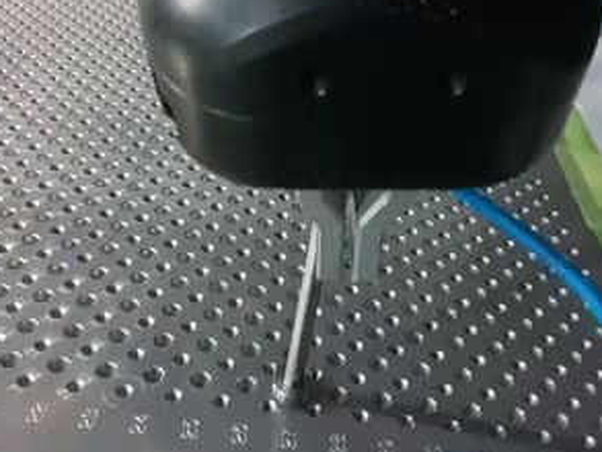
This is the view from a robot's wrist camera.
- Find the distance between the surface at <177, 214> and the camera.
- 36.2 centimeters
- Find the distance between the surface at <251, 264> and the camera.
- 33.6 centimeters
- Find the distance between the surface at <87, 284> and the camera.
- 30.7 centimeters
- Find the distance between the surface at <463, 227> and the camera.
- 39.2 centimeters
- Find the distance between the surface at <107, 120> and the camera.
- 44.1 centimeters
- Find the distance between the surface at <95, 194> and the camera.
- 36.8 centimeters
